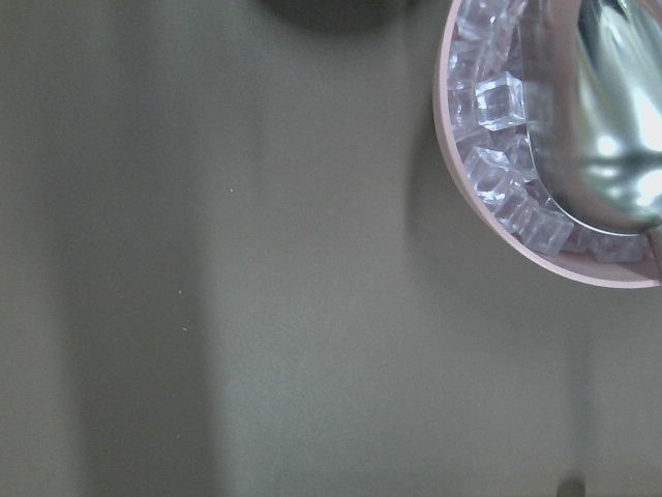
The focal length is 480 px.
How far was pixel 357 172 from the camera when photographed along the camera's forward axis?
31.3cm

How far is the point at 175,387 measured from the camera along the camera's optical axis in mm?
322

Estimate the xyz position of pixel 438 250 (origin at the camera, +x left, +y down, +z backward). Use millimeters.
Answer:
(-73, 2, -324)

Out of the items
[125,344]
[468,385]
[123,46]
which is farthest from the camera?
[468,385]

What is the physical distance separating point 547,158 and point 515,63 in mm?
57

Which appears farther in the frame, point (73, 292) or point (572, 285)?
point (572, 285)

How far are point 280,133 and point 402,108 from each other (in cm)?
8.1

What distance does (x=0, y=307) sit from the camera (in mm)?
306

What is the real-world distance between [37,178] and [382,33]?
235mm

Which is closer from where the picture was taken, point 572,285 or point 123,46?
point 123,46

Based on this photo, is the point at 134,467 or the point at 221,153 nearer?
the point at 221,153

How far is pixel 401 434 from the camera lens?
339 millimetres

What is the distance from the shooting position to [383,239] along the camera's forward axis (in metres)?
0.320

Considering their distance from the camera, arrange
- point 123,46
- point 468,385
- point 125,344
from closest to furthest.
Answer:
point 123,46, point 125,344, point 468,385

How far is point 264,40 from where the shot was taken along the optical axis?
29.9 centimetres

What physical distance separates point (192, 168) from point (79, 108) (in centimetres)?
7.7

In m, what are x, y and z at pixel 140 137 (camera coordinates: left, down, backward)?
(0.120, -0.069, -0.300)

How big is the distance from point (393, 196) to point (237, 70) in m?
0.127

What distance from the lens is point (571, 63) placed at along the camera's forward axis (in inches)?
9.42

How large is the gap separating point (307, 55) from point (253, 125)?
0.183 feet

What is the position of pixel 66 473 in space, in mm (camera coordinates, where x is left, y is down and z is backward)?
(180, 154, -323)

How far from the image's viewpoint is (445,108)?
0.710ft

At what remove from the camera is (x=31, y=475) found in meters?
0.321
